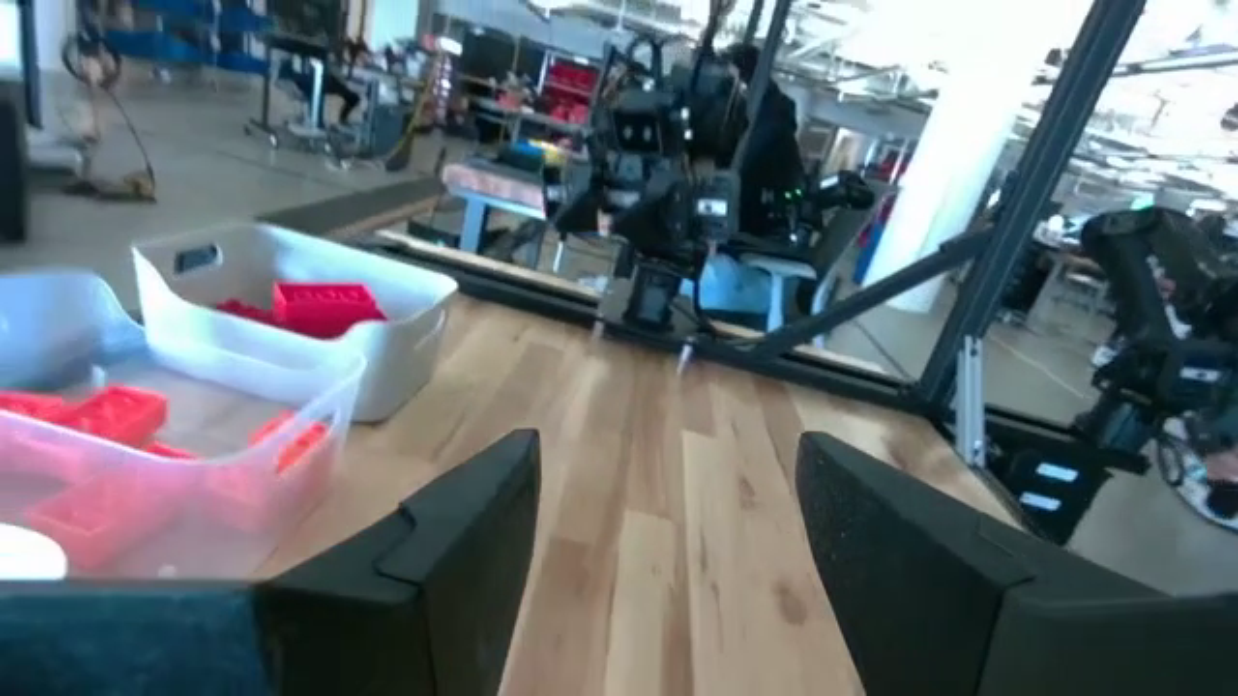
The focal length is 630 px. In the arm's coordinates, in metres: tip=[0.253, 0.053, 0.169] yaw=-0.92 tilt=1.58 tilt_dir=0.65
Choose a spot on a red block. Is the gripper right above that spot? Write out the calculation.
Red block: pixel (105, 513)
Where the gripper would land: below the image
Gap right in the image ≈ -0.195 m
Gap up in the image ≈ 0.121 m
Image right, in the arm's axes = (cos(yaw), sin(yaw)) = (cos(-0.92), sin(-0.92)) = (0.606, -0.796)
Image up, in the arm's axes = (-sin(yaw), cos(yaw)) = (0.796, 0.606)
Move = gap right × image right + gap up × image up = -0.195 × (0.606, -0.796) + 0.121 × (0.796, 0.606) = (-0.022, 0.229) m
Target = tip + move = (0.253, 0.053) + (-0.022, 0.229) = (0.231, 0.282) m
Distance to move = √((-0.022)² + 0.229²) = 0.230 m
Lined up (within 0.02 m)? 0.230 ≥ 0.02, so no
